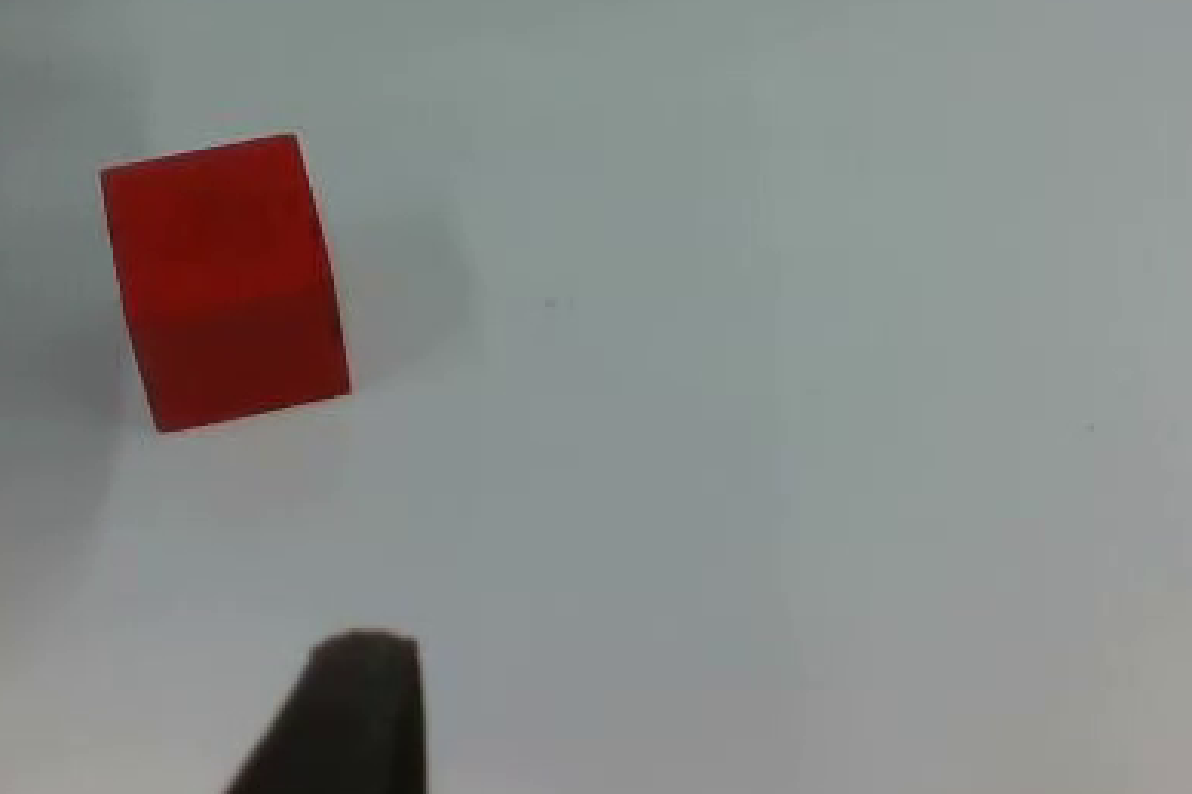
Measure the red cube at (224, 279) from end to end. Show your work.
Physical span ≈ 6.5 cm
Edge pixels: (199, 153), (251, 411)
Span in pixels = √((251 − 199)² + (411 − 153)²) = 263 px
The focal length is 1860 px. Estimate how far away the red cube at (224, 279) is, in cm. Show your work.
Depth = focal length × physical span ÷ span in pixels = 1860 × 6.5 ÷ 263 = 46.0 cm
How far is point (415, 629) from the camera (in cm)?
42.7
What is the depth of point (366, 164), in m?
0.520
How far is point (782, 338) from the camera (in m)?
0.478
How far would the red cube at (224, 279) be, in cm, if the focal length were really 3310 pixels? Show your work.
Depth = focal length × physical span ÷ span in pixels = 3310 × 6.5 ÷ 263 = 81.8 cm
